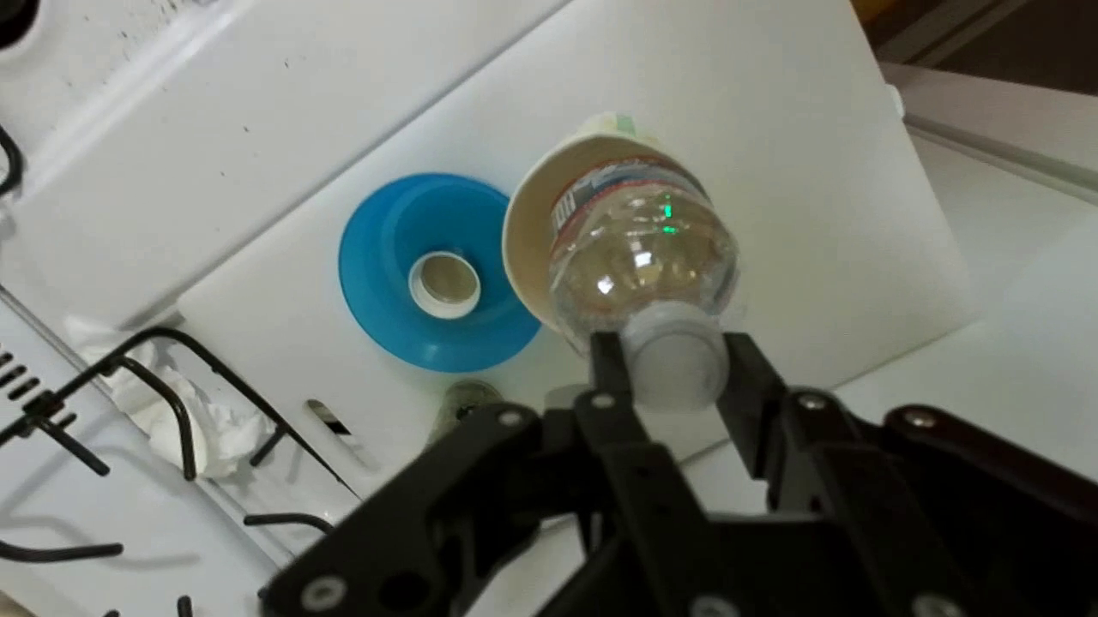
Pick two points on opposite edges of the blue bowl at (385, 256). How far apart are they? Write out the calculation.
Physical size ~ 11.8 cm
Edges: (408, 177), (456, 373)
Size in pixels = sqrt((456 - 408)**2 + (373 - 177)**2) = 202 px
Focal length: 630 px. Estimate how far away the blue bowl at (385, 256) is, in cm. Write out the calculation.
Depth = focal length * physical size / size in pixels = 630 * 11.8 / 202 = 36.8 cm
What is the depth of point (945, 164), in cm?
55.3
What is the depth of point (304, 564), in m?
0.085
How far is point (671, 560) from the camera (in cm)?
7.6
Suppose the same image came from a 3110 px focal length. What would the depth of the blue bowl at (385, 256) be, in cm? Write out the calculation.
Depth = focal length * physical size / size in pixels = 3110 * 11.8 / 202 = 181.7 cm
